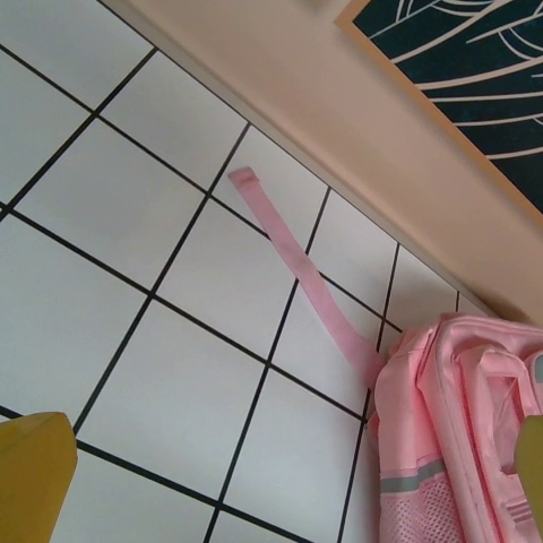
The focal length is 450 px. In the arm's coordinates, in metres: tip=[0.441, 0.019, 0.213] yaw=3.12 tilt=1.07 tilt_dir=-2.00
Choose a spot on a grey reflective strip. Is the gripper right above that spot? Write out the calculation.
Grey reflective strip: pixel (399, 483)
Where the gripper would land: (72, 475)
Gap right in the picture: about 0.203 m
Gap up in the picture: about 0.001 m
Picture right, in the arm's axes = (cos(yaw), sin(yaw)) = (cos(3.12), sin(3.12)) = (-1.000, 0.022)
Picture up, in the arm's axes = (-sin(yaw), cos(yaw)) = (-0.022, -1.000)
Move = gap right * picture right + gap up * picture up = 0.203 * (-1.000, 0.022) + 0.001 * (-0.022, -1.000) = (-0.203, 0.003) m
Target = tip + move = (0.441, 0.019) + (-0.203, 0.003) = (0.238, 0.022) m
Length of the move = sqrt((-0.203)^2 + 0.003^2) = 0.203 m
Lined up (within 0.02 m)? 0.203 >= 0.02, so no
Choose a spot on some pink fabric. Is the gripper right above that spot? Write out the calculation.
Pink fabric: pixel (356, 350)
Where the gripper would land: (72, 475)
Gap right in the picture: about 0.211 m
Gap up in the picture: about 0.110 m
Picture right, in the arm's axes = (cos(yaw), sin(yaw)) = (cos(3.12), sin(3.12)) = (-1.000, 0.022)
Picture up, in the arm's axes = (-sin(yaw), cos(yaw)) = (-0.022, -1.000)
Move = gap right * picture right + gap up * picture up = 0.211 * (-1.000, 0.022) + 0.110 * (-0.022, -1.000) = (-0.213, -0.105) m
Target = tip + move = (0.441, 0.019) + (-0.213, -0.105) = (0.228, -0.086) m
Length of the move = sqrt((-0.213)^2 + (-0.105)^2) = 0.237 m
Lined up (within 0.02 m)? 0.237 >= 0.02, so no
